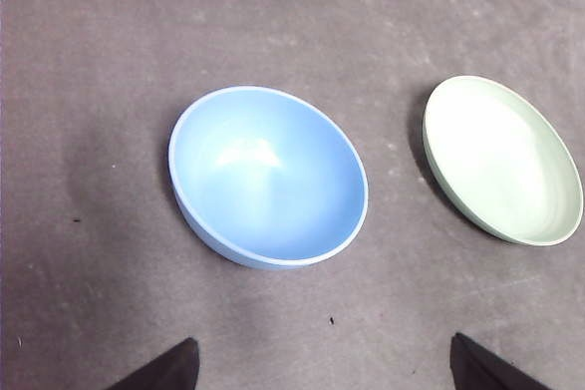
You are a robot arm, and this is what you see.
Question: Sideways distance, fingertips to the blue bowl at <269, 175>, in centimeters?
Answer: 4.6cm left

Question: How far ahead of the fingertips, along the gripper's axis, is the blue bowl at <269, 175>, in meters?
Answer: 0.250m

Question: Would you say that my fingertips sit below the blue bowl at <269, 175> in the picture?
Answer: yes

